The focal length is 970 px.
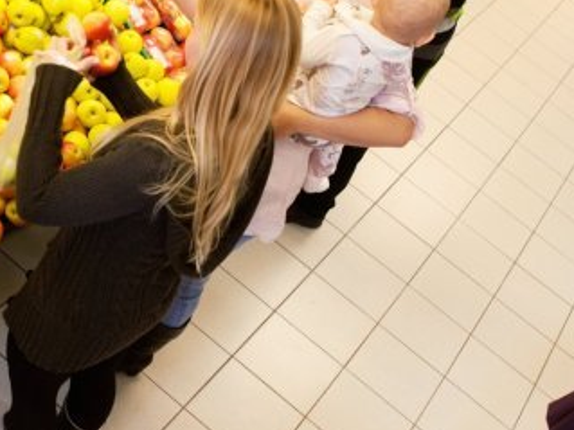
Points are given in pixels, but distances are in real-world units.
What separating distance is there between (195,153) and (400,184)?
3.37 metres

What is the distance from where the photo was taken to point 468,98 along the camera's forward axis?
632 centimetres

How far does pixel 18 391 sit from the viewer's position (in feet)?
8.71

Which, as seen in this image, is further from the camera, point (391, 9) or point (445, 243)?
point (445, 243)

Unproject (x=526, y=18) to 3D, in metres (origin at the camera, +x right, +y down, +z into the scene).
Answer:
(1.76, -1.46, 7.42)

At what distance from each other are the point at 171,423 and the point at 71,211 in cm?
166

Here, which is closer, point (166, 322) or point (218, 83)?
point (218, 83)

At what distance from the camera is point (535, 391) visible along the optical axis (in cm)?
464

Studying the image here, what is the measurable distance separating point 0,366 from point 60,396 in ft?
0.79

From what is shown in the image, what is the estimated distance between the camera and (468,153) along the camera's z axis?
5864 millimetres

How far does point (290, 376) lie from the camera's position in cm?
401

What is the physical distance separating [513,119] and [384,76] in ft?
12.4

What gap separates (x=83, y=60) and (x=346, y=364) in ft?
7.19

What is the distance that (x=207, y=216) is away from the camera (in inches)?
85.0

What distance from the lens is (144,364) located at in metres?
3.46

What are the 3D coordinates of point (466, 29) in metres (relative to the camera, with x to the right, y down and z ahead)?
(1.24, -1.30, 6.94)

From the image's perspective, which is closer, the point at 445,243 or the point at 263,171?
the point at 263,171

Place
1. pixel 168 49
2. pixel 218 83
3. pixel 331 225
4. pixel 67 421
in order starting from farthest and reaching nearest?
pixel 331 225
pixel 168 49
pixel 67 421
pixel 218 83

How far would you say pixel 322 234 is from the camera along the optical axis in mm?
4733

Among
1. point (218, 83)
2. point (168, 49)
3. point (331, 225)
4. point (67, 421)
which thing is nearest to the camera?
point (218, 83)

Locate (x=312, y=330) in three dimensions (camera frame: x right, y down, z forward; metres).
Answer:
(0.10, 0.50, 4.25)

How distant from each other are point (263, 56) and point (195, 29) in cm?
16

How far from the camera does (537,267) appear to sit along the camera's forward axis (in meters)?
5.39
